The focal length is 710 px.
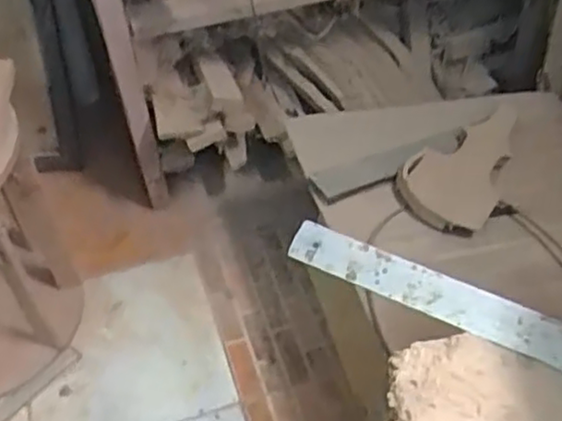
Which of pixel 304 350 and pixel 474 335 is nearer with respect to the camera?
pixel 474 335

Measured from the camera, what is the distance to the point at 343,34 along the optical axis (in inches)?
59.31

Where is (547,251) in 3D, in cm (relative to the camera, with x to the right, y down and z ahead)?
(46.9, 7.3, 124.0)

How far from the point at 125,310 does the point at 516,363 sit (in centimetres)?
108.0

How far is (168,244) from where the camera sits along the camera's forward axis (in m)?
1.744

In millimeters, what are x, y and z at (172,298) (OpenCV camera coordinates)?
(-246, 198, 1599)

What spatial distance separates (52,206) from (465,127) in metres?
0.871

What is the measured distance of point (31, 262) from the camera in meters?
1.525

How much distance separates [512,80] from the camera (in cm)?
171.3

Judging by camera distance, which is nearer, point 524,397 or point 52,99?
point 524,397

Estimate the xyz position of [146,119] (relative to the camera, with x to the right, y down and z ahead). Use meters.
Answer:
(-0.276, -0.187, 1.450)

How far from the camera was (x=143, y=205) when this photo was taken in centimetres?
175.5

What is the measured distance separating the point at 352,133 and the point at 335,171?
0.131 metres

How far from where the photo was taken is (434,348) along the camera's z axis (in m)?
0.674

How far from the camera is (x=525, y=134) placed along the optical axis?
1.398 m

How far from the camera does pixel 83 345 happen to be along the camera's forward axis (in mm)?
1537

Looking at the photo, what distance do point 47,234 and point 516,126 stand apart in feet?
3.269

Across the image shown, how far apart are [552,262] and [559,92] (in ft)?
1.677

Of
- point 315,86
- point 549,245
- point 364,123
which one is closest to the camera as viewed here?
point 549,245

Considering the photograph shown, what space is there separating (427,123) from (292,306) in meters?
0.510

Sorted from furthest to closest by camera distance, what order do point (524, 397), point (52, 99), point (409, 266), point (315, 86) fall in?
point (52, 99) > point (315, 86) > point (409, 266) > point (524, 397)

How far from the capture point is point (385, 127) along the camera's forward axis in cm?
139.8

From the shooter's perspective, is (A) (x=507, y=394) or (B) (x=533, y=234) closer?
(A) (x=507, y=394)
